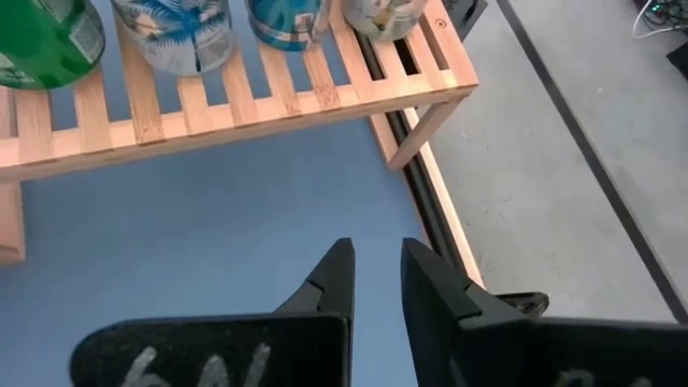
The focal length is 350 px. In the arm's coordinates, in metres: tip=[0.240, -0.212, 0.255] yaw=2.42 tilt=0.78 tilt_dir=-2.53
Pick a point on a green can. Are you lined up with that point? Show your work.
Green can: at (51, 28)
Spot straight below the gripper: (300, 312)
Error right in the picture: about -0.143 m
Error up in the picture: about 0.108 m
Picture right, in the arm's axes = (cos(yaw), sin(yaw)) = (cos(2.42), sin(2.42)) = (-0.751, 0.661)
Picture up, in the arm's axes = (-sin(yaw), cos(yaw)) = (-0.661, -0.751)
Move = error right * picture right + error up * picture up = -0.143 * (-0.751, 0.661) + 0.108 * (-0.661, -0.751) = (0.036, -0.176) m
New position = tip + move = (0.240, -0.212) + (0.036, -0.176) = (0.276, -0.388) m
Length of the move = sqrt(0.036^2 + (-0.176)^2) = 0.180 m
Lined up (within 0.02 m)? 0.180 >= 0.02, so no
